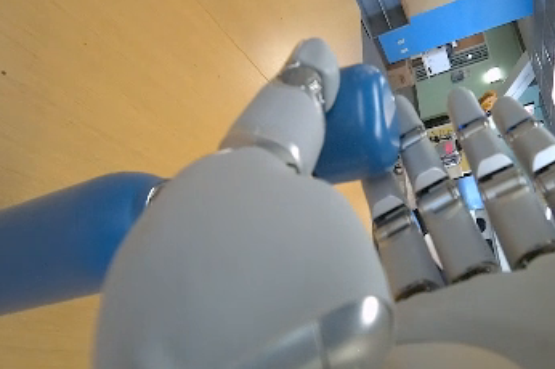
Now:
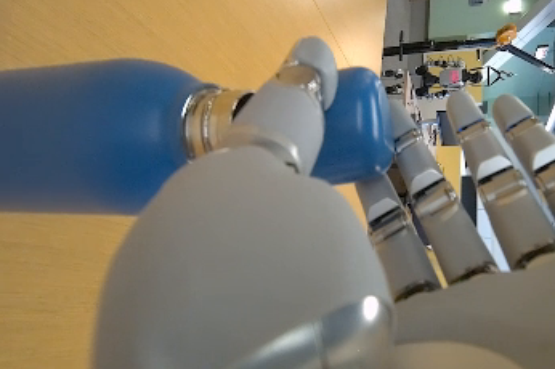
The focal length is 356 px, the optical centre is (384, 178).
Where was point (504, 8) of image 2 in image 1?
[485, 79]
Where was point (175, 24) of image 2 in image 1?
[168, 149]
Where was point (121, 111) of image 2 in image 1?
[105, 206]
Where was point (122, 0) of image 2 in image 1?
[123, 139]
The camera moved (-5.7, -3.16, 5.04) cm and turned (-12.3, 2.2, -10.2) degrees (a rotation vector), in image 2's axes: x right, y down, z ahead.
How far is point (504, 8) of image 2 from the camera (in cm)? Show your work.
In image 1: (485, 79)
Lens distortion: small, but non-square pixels can throw off triangulation
Estimated depth ~ 538.4 cm
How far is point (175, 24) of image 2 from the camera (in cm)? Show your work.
In image 1: (168, 149)
Lens distortion: small, but non-square pixels can throw off triangulation
Estimated depth ~ 39.4 cm
